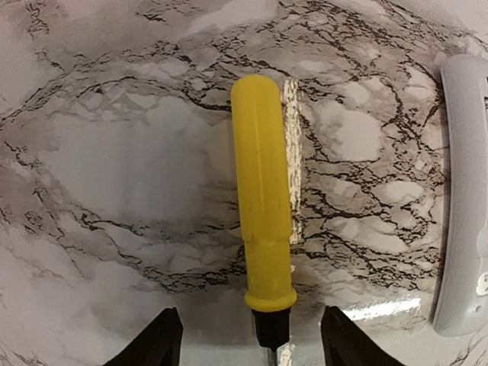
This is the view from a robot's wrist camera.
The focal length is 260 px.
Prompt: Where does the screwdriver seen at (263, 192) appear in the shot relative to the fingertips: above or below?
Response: above

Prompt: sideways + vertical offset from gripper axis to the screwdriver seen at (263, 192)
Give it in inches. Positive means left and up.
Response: (-0.1, 2.1)

